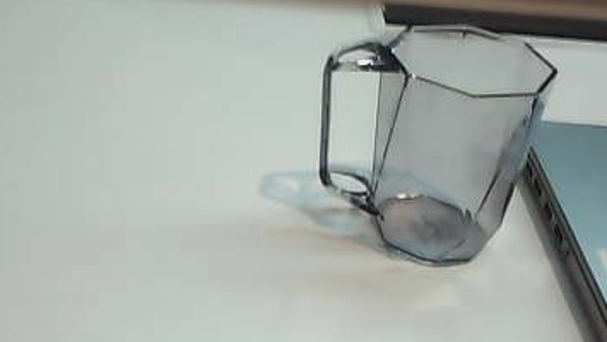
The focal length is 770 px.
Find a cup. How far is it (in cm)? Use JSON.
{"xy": [452, 137], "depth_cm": 35.5}
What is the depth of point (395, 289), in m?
0.383
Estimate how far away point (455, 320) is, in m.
0.368
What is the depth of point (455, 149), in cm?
35.9
